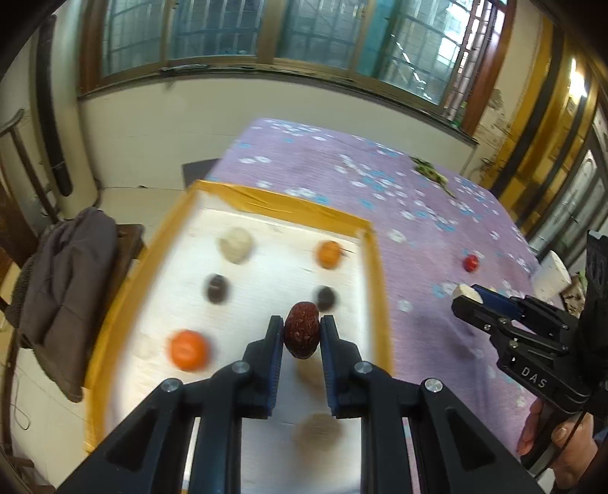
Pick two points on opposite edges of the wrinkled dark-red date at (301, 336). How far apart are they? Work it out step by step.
Physical size ~ 3.1 cm
Endpoints: (301, 302), (301, 358)
Size in pixels = 358 - 302 = 56 px
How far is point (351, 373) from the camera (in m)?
0.073
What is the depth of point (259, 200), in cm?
27.9
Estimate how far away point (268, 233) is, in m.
0.285
